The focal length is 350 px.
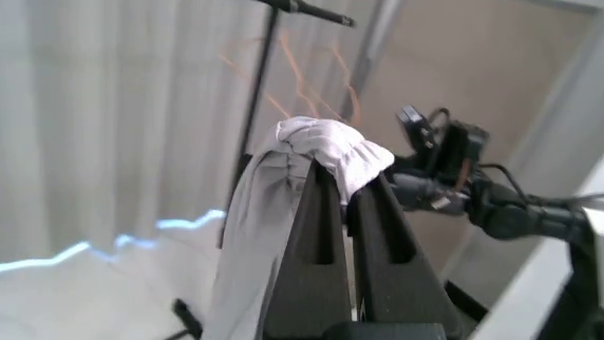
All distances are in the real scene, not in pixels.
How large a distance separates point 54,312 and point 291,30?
4.506 ft

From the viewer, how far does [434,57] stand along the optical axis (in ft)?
4.774

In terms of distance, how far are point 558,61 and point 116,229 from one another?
5.823 feet

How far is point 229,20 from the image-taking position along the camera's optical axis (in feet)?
4.199

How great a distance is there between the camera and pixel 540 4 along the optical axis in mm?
1190

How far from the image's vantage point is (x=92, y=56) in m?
1.051

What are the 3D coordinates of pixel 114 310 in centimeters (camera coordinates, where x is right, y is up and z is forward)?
(-65.1, -49.2, 120.1)

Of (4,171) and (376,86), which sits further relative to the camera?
(376,86)

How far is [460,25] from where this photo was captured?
4.487ft

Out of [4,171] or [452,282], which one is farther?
[452,282]

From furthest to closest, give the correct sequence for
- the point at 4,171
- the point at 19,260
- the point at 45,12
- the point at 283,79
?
1. the point at 283,79
2. the point at 19,260
3. the point at 4,171
4. the point at 45,12

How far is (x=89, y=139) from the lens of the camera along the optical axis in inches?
46.23

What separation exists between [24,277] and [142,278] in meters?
0.380

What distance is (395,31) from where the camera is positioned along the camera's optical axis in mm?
1564

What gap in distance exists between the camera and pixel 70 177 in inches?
47.52

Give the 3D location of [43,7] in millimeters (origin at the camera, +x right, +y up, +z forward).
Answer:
(-694, 437, 921)

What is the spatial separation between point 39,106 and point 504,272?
6.183 ft

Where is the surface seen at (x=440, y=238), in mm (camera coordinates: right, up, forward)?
(625, -305, 1515)

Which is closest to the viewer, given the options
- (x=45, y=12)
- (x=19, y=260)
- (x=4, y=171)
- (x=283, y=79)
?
(x=45, y=12)

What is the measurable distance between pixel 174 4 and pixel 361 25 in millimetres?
900

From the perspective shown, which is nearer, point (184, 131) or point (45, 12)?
point (45, 12)

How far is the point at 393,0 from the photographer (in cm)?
155.3

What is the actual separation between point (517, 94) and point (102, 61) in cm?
145.9
